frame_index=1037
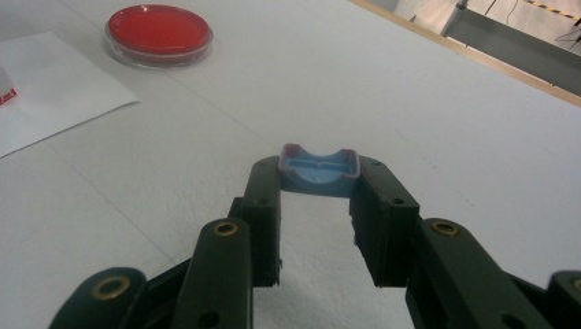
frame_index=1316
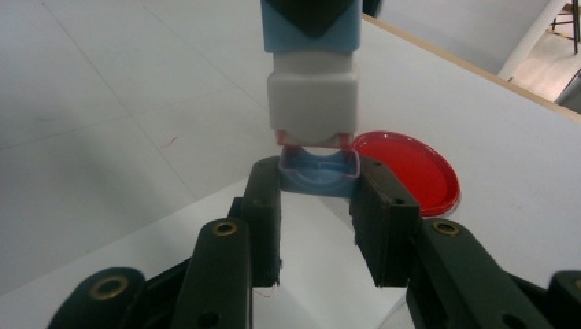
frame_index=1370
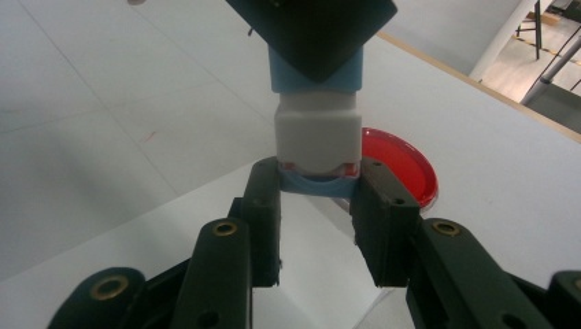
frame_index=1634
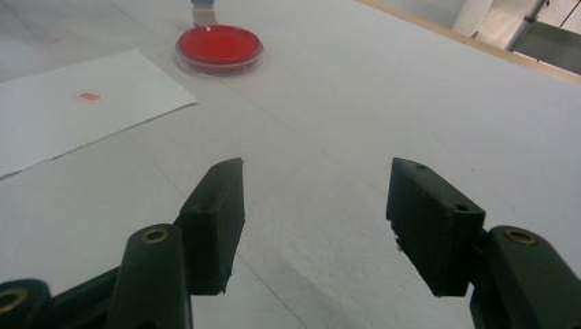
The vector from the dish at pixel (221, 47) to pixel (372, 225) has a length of 20.8 cm.
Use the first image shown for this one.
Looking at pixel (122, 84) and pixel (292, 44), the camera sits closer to pixel (122, 84).
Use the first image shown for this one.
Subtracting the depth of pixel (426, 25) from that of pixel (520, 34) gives -82.7 cm.
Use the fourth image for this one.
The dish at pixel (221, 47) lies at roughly 27.3 cm from the camera.
